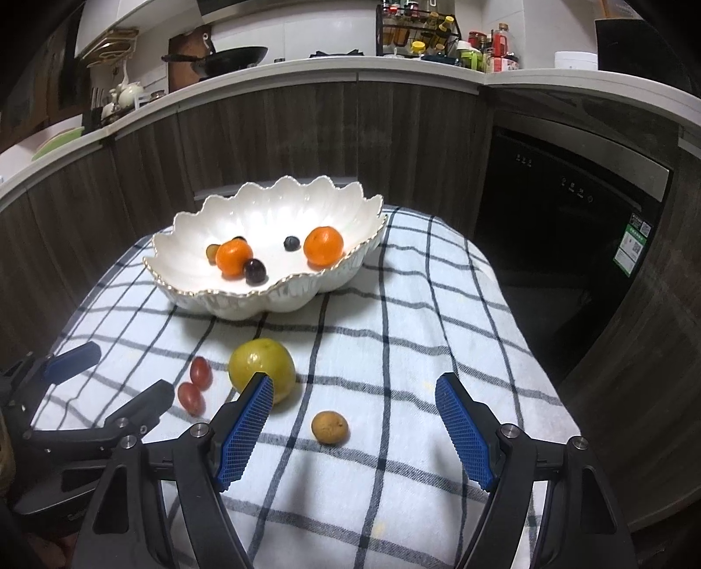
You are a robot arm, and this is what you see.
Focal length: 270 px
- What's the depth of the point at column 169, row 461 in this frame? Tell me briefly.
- The z-distance from the camera to the point at column 169, row 461 is 6.0 centimeters.
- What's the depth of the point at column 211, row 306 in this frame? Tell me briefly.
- The z-distance from the camera to the point at column 211, row 306 is 19.0 centimeters.
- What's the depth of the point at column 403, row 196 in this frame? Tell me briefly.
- The z-distance from the camera to the point at column 403, row 196 is 79.8 centimeters.
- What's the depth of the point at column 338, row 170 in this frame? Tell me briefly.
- The z-distance from the camera to the point at column 338, row 170 is 74.9 centimeters.
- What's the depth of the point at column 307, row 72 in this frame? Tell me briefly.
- The z-distance from the camera to the point at column 307, row 72 is 53.6 centimeters.
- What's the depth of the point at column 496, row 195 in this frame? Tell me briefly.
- The z-distance from the camera to the point at column 496, row 195 is 64.7 centimeters.
